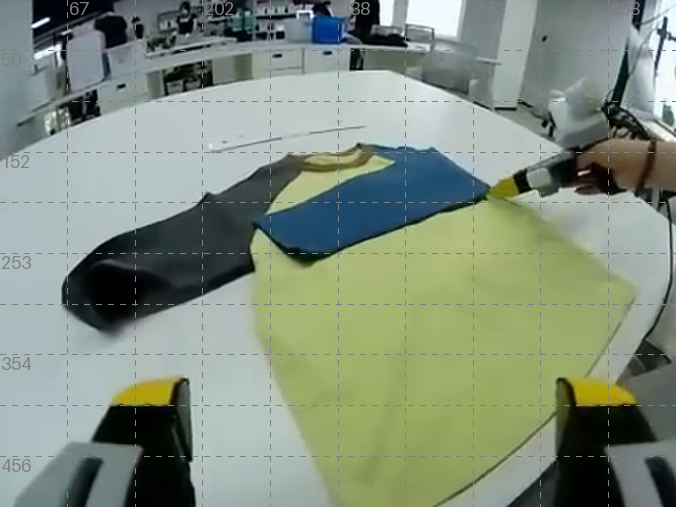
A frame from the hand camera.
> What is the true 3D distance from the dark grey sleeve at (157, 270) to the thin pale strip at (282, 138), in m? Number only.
0.346
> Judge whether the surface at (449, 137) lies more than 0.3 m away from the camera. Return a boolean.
True
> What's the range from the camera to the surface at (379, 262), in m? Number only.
0.294
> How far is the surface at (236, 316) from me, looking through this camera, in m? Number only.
0.245
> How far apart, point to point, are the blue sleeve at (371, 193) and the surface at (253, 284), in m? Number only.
0.182
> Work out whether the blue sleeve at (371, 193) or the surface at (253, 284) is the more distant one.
blue sleeve at (371, 193)
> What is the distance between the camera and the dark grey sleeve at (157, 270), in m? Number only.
0.268
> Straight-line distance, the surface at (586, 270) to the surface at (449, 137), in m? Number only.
0.381
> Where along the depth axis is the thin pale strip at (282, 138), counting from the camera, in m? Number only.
0.531
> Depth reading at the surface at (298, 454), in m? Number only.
0.166
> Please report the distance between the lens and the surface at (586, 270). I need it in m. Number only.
0.287
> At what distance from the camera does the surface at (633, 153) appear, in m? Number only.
0.239
